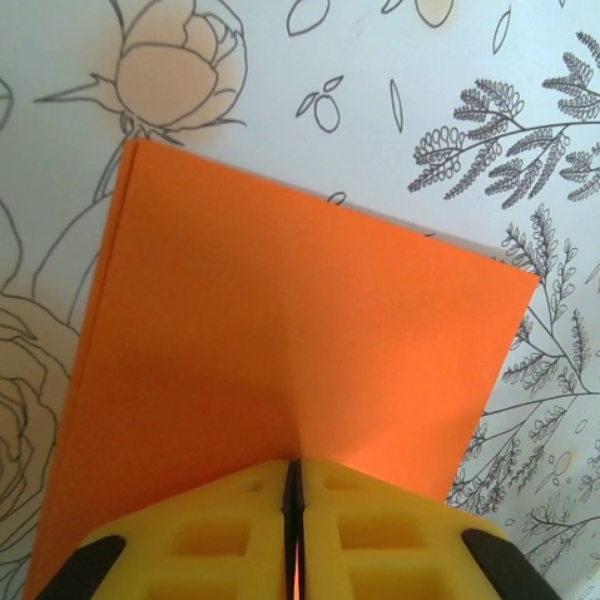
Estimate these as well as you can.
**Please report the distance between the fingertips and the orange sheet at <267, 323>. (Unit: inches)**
about 1.3 in

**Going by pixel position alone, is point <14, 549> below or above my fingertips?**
below

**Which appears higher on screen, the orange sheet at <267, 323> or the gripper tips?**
the orange sheet at <267, 323>

